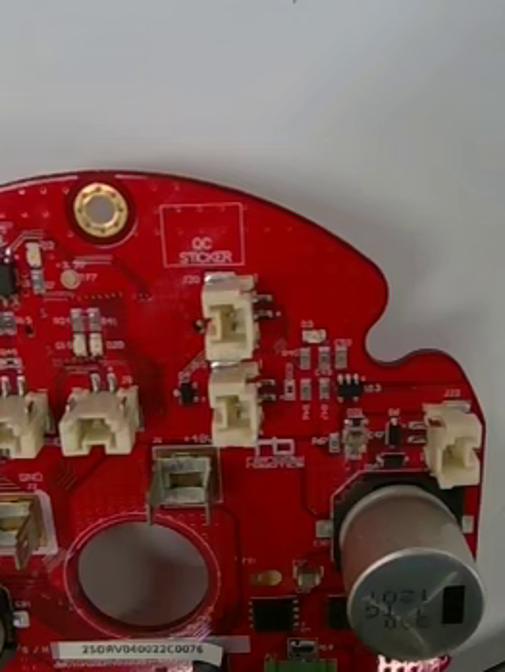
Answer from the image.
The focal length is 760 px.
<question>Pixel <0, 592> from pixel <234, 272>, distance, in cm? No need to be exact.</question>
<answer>roughly 5cm</answer>
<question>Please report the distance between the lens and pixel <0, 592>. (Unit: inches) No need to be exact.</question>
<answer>About 4in.</answer>
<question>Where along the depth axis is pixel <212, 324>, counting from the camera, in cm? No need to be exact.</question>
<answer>Approximately 9cm.</answer>
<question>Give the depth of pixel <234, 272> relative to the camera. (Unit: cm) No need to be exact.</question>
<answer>I'd say 9cm.</answer>
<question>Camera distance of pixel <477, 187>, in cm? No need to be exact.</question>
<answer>Somewhere near 10cm.</answer>
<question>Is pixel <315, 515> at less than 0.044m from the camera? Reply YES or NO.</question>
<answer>NO</answer>
